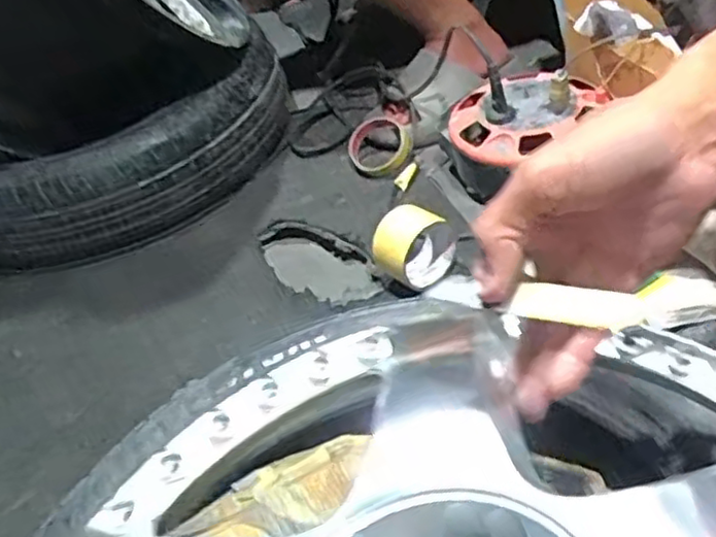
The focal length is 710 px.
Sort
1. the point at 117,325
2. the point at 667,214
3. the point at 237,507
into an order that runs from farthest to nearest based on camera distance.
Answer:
the point at 117,325, the point at 237,507, the point at 667,214

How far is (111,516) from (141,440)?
0.291 feet

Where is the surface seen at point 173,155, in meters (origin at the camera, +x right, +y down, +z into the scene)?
(-0.219, -0.139, 0.941)

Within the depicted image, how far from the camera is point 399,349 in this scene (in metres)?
0.45

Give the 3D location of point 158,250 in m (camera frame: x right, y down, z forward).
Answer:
(-0.247, -0.022, 0.982)

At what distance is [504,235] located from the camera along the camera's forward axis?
12.07 inches

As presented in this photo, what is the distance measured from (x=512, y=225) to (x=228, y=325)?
0.54 m

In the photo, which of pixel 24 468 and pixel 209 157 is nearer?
pixel 24 468

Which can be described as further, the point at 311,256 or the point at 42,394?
the point at 311,256

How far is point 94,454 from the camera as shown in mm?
728

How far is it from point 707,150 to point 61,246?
2.709 ft

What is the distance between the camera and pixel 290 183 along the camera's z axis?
1.03m

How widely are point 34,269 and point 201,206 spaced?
20.6 cm

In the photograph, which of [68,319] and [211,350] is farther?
[68,319]

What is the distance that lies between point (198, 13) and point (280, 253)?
0.32 metres

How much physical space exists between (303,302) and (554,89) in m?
0.39

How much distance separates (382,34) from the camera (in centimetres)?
120.2

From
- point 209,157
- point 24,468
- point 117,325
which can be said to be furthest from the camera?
point 209,157

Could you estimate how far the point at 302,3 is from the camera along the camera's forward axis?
1.51m

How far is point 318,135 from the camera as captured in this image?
1.10 metres

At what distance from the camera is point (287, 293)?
0.85 metres

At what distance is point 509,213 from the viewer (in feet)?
0.99

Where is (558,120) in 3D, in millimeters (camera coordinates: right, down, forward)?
(243, -180, 831)
